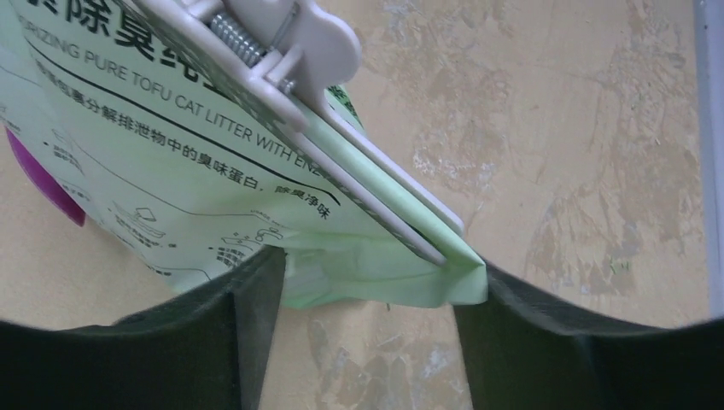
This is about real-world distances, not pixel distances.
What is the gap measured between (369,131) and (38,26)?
23.5 cm

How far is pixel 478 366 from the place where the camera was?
0.348 feet

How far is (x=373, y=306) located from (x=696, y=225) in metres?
0.325

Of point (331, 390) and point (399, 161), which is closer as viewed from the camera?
point (331, 390)

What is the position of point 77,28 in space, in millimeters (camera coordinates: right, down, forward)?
(-83, -52, 104)

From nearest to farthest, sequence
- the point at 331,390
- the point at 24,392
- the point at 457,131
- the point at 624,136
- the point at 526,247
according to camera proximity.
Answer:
the point at 24,392
the point at 331,390
the point at 526,247
the point at 457,131
the point at 624,136

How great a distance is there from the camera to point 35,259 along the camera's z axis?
0.249 meters

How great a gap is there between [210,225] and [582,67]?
16.03 inches

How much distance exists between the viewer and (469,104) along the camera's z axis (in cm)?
34.7

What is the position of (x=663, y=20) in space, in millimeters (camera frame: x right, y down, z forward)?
(348, -225, 433)

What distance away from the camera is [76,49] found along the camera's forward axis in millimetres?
108

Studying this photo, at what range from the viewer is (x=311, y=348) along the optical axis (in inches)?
10.30

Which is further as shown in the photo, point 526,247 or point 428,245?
point 526,247

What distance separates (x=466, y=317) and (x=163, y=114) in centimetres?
11.5

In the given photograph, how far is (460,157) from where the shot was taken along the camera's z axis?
12.93 inches

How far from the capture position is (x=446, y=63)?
35.7cm

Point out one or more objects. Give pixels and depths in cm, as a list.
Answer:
- clip (282, 52): 8.4 cm

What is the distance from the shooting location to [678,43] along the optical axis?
1.397ft
